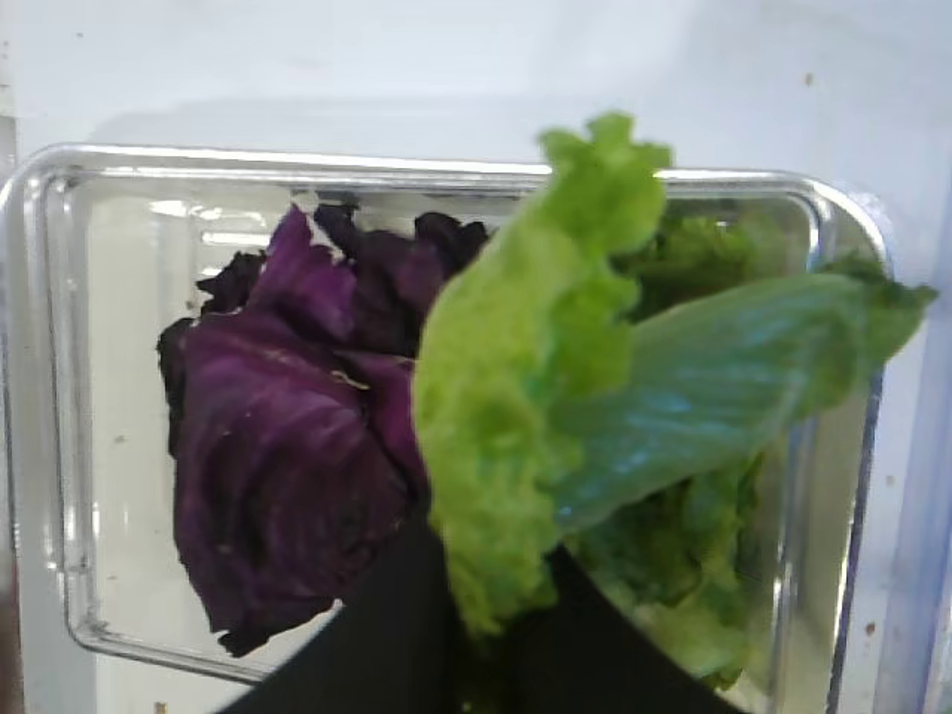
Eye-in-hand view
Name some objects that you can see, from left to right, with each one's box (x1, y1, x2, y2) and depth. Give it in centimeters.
- clear plastic tray: [1, 146, 885, 713]; 24.6 cm
- purple cabbage: [158, 205, 488, 656]; 19.1 cm

